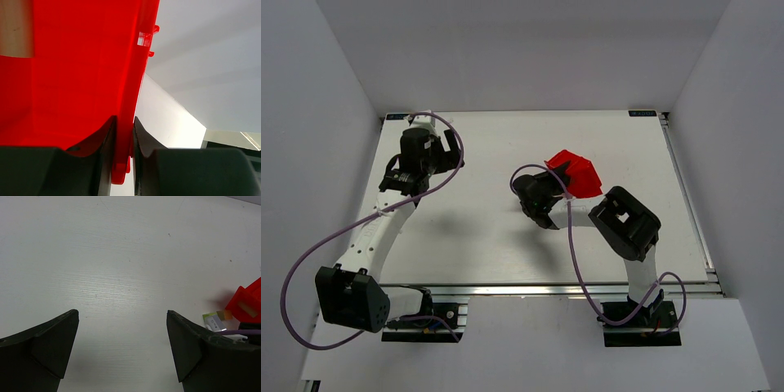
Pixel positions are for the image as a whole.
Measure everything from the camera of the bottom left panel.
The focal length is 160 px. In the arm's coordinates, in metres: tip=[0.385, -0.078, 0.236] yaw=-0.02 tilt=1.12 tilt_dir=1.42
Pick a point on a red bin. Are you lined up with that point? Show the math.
Red bin: at (248, 294)
Where the gripper would land if lowered straight down: (100, 323)
Offset right in the picture ≈ 0.305 m
Offset up in the picture ≈ 0.059 m
Picture right, in the arm's axes = (cos(yaw), sin(yaw)) = (cos(-0.02), sin(-0.02)) = (1.000, -0.020)
Picture up, in the arm's axes = (-sin(yaw), cos(yaw)) = (0.020, 1.000)
Move = offset right × picture right + offset up × picture up = 0.305 × (1.000, -0.020) + 0.059 × (0.020, 1.000) = (0.306, 0.053) m
New position = tip + move = (0.385, -0.078) + (0.306, 0.053) = (0.691, -0.025) m
Distance to move = √(0.306² + 0.053²) = 0.311 m
Lined up (within 0.02 m)? 0.311 ≥ 0.02, so no
